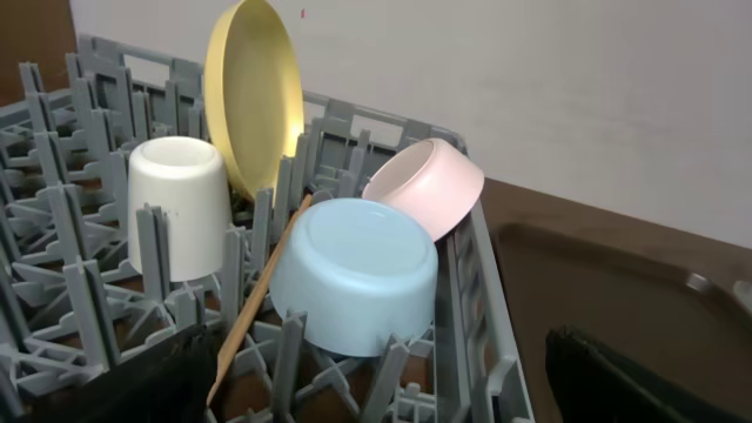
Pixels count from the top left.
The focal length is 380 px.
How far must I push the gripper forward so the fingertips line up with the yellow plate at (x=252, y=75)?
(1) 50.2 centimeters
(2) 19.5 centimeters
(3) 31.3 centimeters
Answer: 3
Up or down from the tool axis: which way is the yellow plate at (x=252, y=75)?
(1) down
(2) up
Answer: 2
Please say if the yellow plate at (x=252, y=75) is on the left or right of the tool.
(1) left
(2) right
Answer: 1
